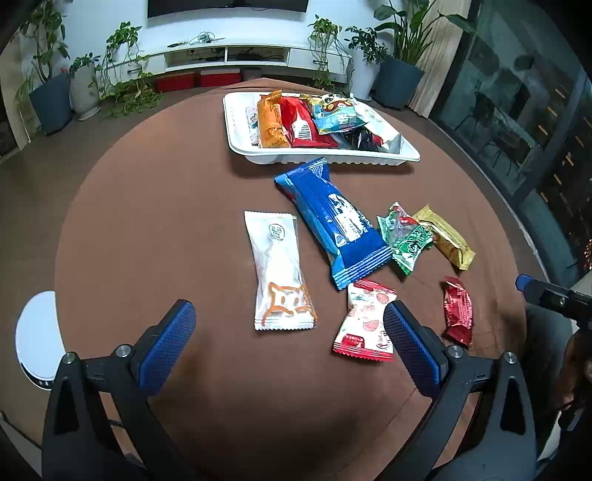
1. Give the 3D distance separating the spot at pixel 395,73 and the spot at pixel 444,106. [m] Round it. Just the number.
1.0
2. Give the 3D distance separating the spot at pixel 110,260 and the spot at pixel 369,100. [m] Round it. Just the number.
2.4
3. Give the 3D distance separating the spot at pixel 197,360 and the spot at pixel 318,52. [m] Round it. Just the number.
2.1
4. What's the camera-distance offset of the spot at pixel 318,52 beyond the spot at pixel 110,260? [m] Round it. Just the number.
1.2
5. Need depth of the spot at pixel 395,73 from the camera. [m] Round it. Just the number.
1.6
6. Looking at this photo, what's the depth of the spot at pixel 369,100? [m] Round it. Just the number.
1.9
